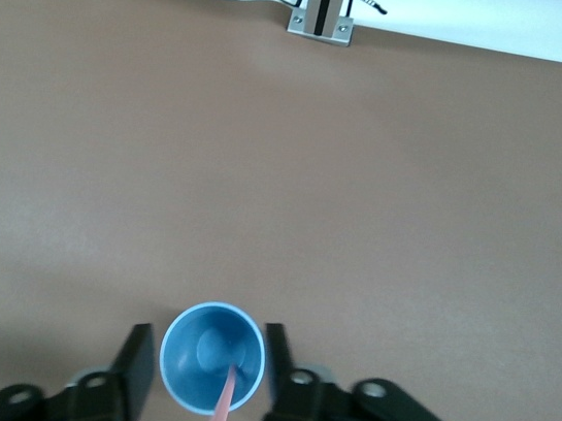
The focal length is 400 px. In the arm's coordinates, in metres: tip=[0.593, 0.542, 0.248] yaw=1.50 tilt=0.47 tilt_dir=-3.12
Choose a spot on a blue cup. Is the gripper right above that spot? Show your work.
Blue cup: at (212, 335)
Where the gripper would land: (233, 344)
Error right in the image ≈ -0.020 m
Error up in the image ≈ 0.008 m
Image right, in the arm's axes = (cos(yaw), sin(yaw)) = (cos(1.50), sin(1.50)) = (0.071, 0.997)
Image up, in the arm's axes = (-sin(yaw), cos(yaw)) = (-0.997, 0.071)
Move = error right × image right + error up × image up = -0.020 × (0.071, 0.997) + 0.008 × (-0.997, 0.071) = (-0.009, -0.019) m
New position = tip + move = (0.593, 0.542) + (-0.009, -0.019) = (0.584, 0.523) m
Length of the move = √((-0.009)² + (-0.019)²) = 0.021 m
Lined up (within 0.02 m)? 0.021 ≥ 0.02, so no
